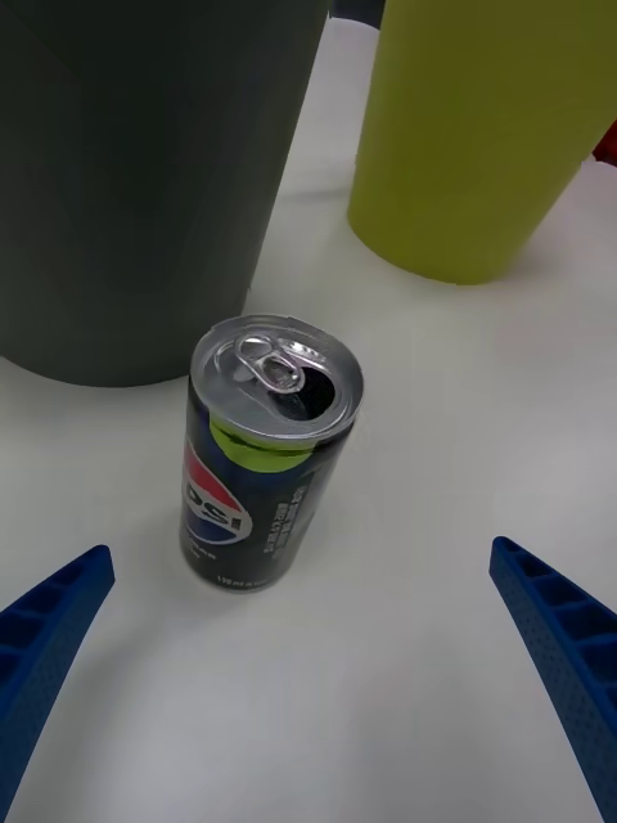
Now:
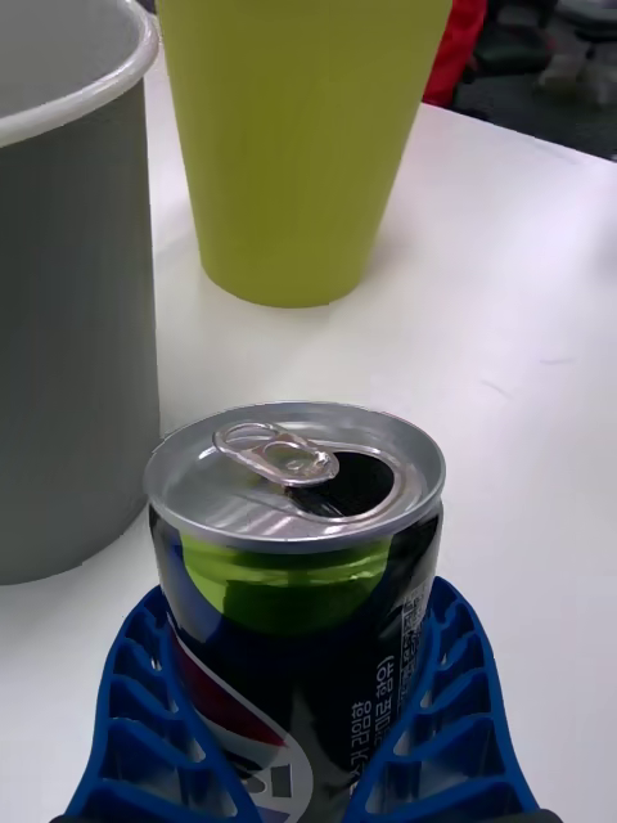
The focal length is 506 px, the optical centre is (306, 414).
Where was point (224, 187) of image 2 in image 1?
[396, 119]
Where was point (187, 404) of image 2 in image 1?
[280, 308]
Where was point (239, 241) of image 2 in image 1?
[391, 183]
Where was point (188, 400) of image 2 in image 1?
[283, 306]
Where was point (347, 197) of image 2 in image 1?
[517, 164]
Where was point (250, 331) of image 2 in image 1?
[367, 276]
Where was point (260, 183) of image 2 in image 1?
[433, 119]
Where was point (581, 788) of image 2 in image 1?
out of view
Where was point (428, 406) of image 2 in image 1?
[527, 405]
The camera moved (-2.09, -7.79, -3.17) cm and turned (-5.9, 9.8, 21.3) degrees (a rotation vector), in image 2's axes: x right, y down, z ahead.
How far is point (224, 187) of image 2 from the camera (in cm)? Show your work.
Same point in image 1: (396, 119)
Lens distortion: small
With the camera's turn undone = (396, 119) rotated by (5.9, -9.8, -21.3) degrees = (183, 47)
Parallax in y = 47 - 187 = -140 px
Pixels from centre = 47 - 414 = -367 px
Depth = (focal length * move down - pixels from centre * move ahead) / parallax = (506 * (-7.79) - (-367) * (-3.17)) / (-140) = (-3941.74 - 1163.39) / (-140) = -5105.13 / (-140) = 36.5 cm
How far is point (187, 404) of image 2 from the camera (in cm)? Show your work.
Same point in image 1: (280, 308)
Lens distortion: small
With the camera's turn undone = (280, 308) rotated by (5.9, -9.8, -21.3) degrees = (142, 284)
Parallax in y = 284 - 404 = -120 px
Pixels from centre = 284 - 414 = -130 px
Depth = (focal length * move down - pixels from centre * move ahead) / parallax = (506 * (-7.79) - (-130) * (-3.17)) / (-120) = (-3941.74 - 412.1) / (-120) = -4353.84 / (-120) = 36.3 cm
